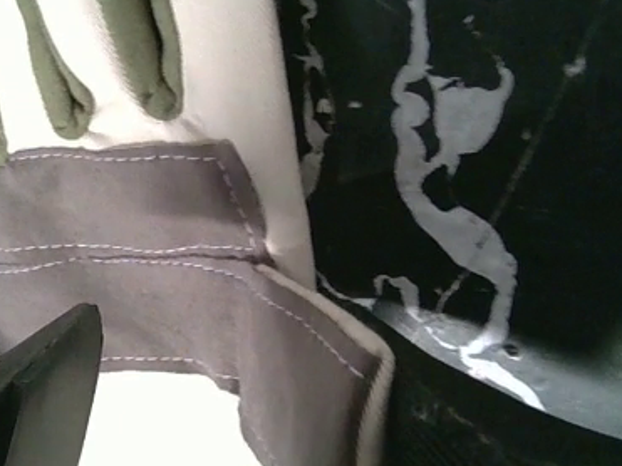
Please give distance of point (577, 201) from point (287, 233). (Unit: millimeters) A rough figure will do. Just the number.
60
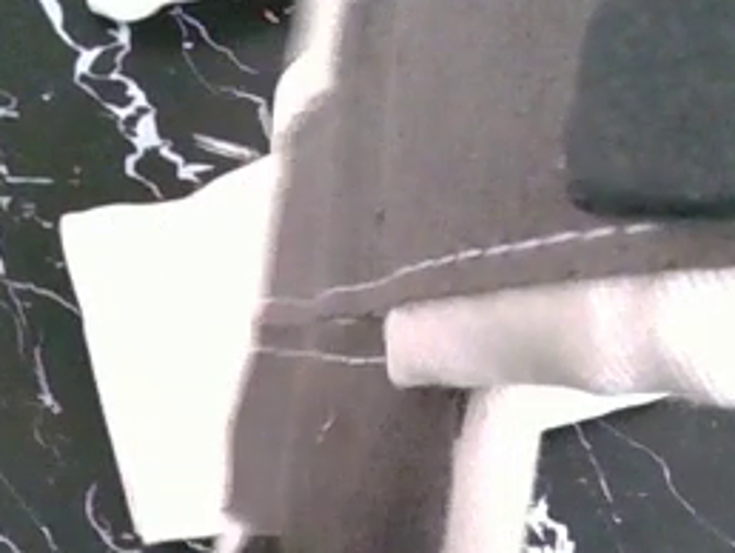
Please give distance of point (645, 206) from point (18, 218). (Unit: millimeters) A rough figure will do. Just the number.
391
